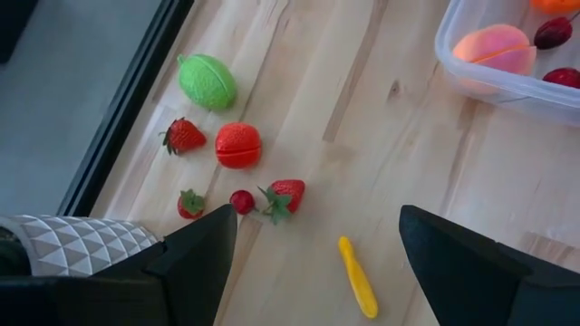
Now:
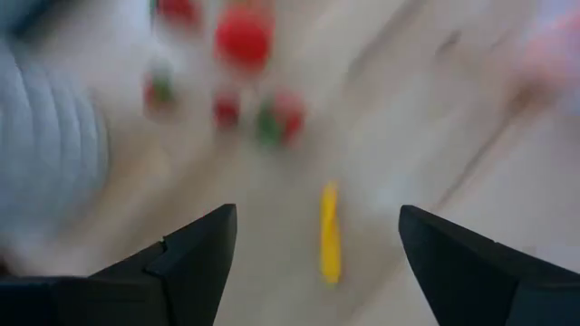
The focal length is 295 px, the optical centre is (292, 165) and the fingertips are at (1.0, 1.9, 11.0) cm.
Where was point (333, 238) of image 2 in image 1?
[360, 280]
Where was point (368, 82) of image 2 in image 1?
[343, 145]
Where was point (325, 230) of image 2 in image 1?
[351, 274]
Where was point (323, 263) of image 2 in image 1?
[360, 303]
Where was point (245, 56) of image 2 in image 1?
[242, 160]
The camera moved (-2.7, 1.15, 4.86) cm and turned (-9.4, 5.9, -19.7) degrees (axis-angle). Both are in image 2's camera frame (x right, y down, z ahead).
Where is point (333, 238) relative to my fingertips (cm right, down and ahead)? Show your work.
Same point in image 1: (360, 280)
Lens distortion: small
Without the rotation = (360, 280) rotated by (9.4, -5.9, 19.7) degrees = (295, 237)
Disparity in x = 295 - 333 = -38 px
Pixels from centre = 295 - 292 = 3 px
Depth = (focal length * move right - pixels from centre * move ahead) / disparity = (295 * (-2.7) - 3 * 4.86) / (-38) = (-796.5 - 14.58) / (-38) = -811.08 / (-38) = 21.3 cm
Right of the camera = (x - centre x) * depth / focal length = (333 - 292) * 21.3 / 295 = 3.0 cm
Down from the camera = (y - centre y) * depth / focal length = (238 - 165) * 21.3 / 295 = 5.3 cm
From the fingertips = (right, down, depth) - fingertips = (3.0, 5.3, 21.3) - (1.0, 1.9, 11.0) = (2.0, 3.4, 10.3) cm
If I closed now, would that point be between the fingertips? no
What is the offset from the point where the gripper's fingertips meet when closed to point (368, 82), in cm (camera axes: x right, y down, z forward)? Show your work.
Same point in image 1: (343, 145)
Lens distortion: small
Without the rotation = (343, 145) rotated by (9.4, -5.9, 19.7) degrees = (325, 110)
Disparity in x = 325 - 368 = -43 px
Pixels from centre = 325 - 292 = 33 px
Depth = (focal length * move right - pixels from centre * move ahead) / disparity = (295 * (-2.7) - 33 * 4.86) / (-43) = (-796.5 - 160.38) / (-43) = -956.88 / (-43) = 22.3 cm
Right of the camera = (x - centre x) * depth / focal length = (368 - 292) * 22.3 / 295 = 5.7 cm
Down from the camera = (y - centre y) * depth / focal length = (82 - 165) * 22.3 / 295 = -6.3 cm
From the fingertips = (right, down, depth) - fingertips = (5.7, -6.3, 22.3) - (1.0, 1.9, 11.0) = (4.7, -8.2, 11.3) cm
If I closed now, would that point be between the fingertips? no
